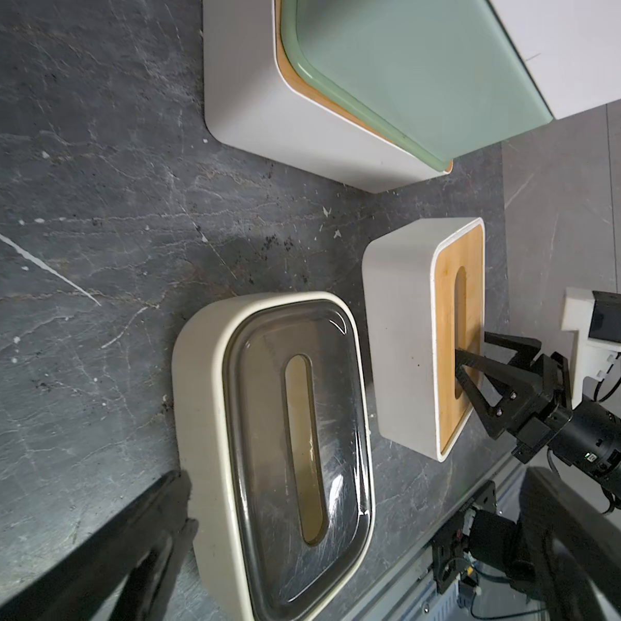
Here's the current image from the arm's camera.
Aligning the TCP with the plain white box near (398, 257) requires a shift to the right.
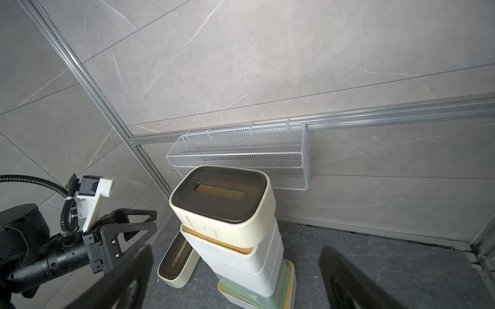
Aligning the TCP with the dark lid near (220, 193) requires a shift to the left.
